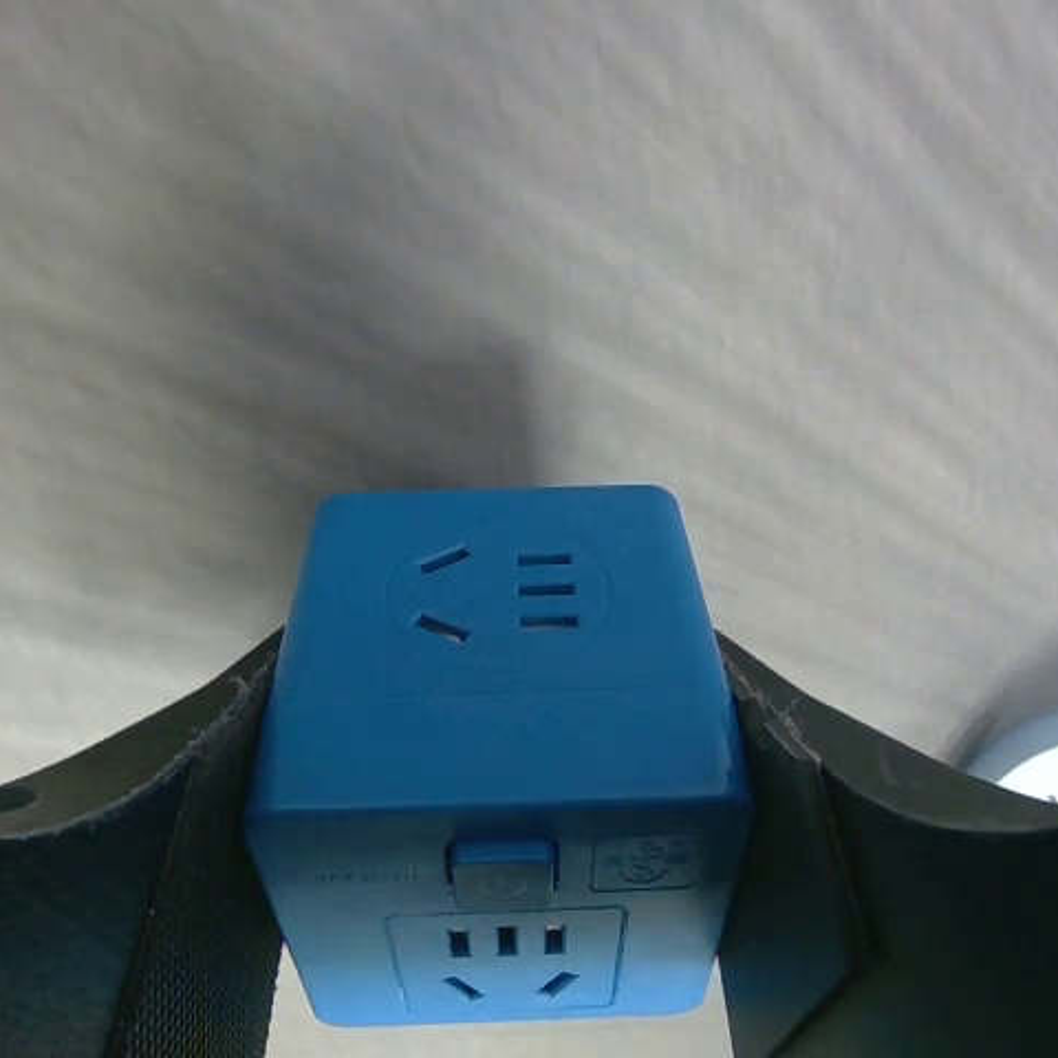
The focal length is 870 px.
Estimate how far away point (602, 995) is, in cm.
12.2
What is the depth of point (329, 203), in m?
0.13
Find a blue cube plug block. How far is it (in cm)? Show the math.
Location: (494, 750)
Opposite edges: (256, 763), (741, 748)
Apparent span = sqrt((741 - 256)^2 + (763 - 748)^2) = 485 px
Physical span: about 5.6 cm
Depth = focal length * physical span / apparent span = 870 * 5.6 / 485 = 10.0 cm
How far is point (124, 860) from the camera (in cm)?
7.1
